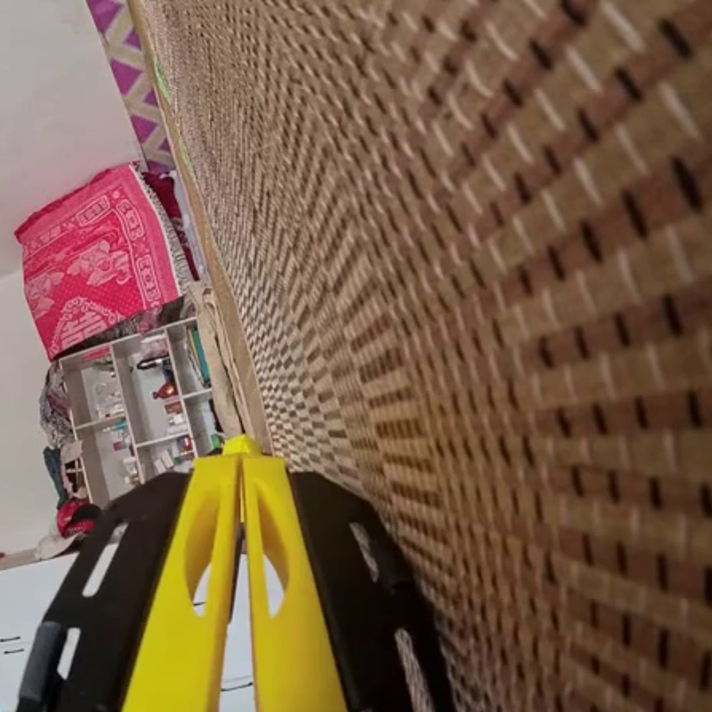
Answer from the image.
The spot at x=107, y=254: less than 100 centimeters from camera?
no

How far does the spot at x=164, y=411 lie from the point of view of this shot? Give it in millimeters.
3063 millimeters

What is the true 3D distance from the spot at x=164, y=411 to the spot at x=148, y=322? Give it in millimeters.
664 millimeters

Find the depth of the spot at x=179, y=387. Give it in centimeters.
304.3 centimeters

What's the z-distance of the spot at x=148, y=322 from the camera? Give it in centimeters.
291.3 centimeters

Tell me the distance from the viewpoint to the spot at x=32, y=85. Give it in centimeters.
176.6 centimeters

